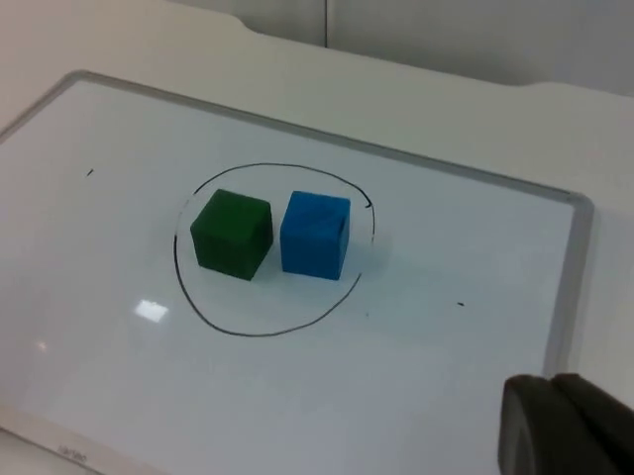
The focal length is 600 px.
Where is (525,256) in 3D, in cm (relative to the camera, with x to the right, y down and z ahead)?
(17.9, 0.2, 51.7)

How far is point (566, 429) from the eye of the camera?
0.309 feet

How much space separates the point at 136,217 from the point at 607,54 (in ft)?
1.75

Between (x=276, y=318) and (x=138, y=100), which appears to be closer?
(x=276, y=318)

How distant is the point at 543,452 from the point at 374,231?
17.76 inches

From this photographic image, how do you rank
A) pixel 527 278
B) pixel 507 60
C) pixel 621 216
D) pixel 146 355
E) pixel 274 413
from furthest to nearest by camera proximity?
pixel 507 60 > pixel 621 216 > pixel 527 278 > pixel 146 355 > pixel 274 413

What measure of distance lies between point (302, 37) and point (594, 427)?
2.561 feet

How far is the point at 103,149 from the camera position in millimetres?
617

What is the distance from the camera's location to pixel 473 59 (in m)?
0.74

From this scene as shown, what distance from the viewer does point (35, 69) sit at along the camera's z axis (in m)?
0.72

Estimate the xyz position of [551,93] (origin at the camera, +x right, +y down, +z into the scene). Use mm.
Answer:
(266, -183, 690)

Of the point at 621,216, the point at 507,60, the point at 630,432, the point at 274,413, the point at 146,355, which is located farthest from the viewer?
the point at 507,60

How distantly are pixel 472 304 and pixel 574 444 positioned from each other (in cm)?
40.3

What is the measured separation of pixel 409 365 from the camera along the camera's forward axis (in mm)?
445

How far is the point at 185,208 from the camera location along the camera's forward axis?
55.9 centimetres

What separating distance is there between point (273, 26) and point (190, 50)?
0.421 feet

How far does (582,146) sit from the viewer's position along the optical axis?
62.4 centimetres

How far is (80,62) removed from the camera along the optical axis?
73.3cm

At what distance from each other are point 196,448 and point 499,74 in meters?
0.57

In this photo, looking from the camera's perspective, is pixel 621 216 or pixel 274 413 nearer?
pixel 274 413

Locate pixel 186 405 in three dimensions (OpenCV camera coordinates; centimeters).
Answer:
(-9.1, 10.6, 42.6)

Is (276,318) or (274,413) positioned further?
(276,318)

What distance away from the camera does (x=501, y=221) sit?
54.5cm
